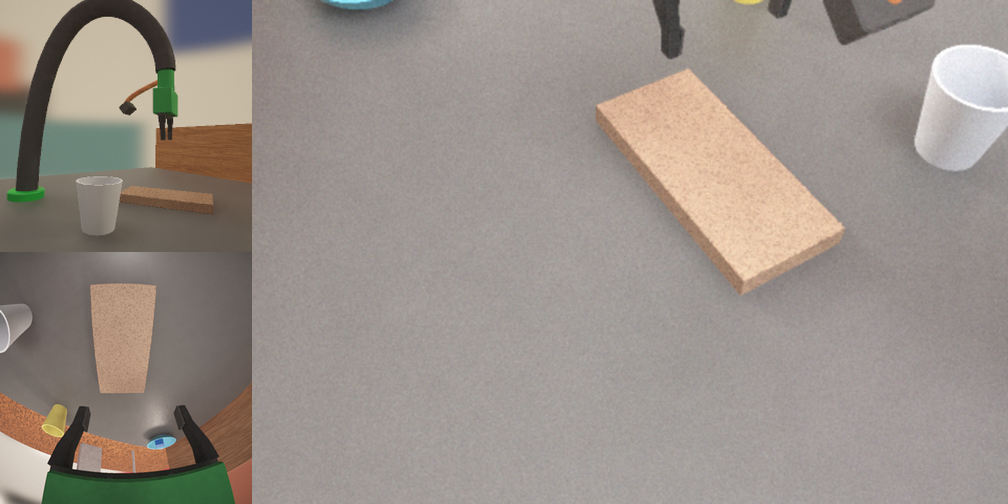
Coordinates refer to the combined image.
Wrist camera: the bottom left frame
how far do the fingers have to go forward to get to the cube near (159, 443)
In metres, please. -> 0.133 metres
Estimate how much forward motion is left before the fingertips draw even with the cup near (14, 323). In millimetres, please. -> 88 millimetres
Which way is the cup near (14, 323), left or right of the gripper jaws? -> left
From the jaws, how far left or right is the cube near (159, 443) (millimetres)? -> right: 127 millimetres
